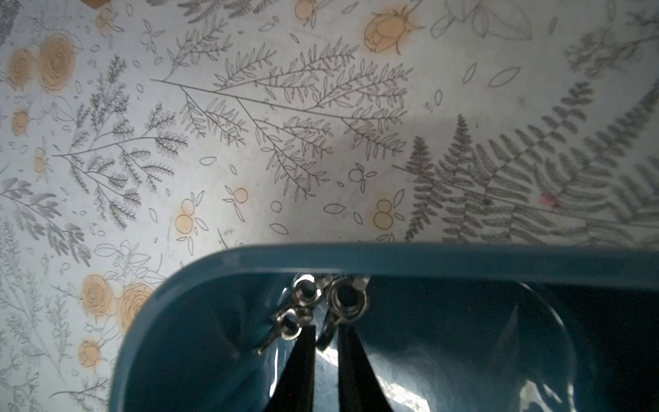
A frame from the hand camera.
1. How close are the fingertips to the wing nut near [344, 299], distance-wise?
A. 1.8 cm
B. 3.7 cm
A
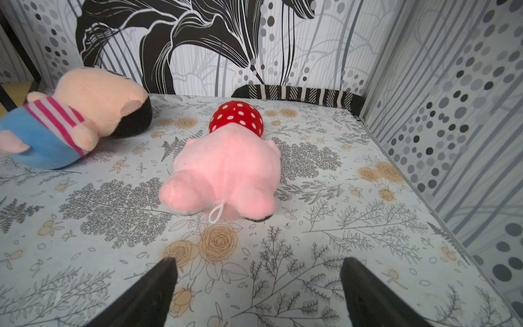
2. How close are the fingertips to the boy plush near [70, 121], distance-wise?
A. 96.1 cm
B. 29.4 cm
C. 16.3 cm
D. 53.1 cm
B
